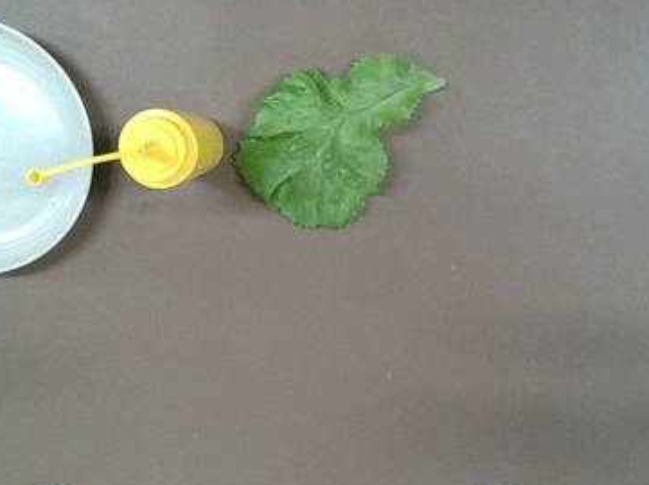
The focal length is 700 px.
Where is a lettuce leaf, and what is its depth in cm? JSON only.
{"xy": [311, 155], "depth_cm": 54.4}
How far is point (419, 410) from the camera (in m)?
0.595
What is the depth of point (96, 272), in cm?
57.5
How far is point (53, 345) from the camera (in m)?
0.585
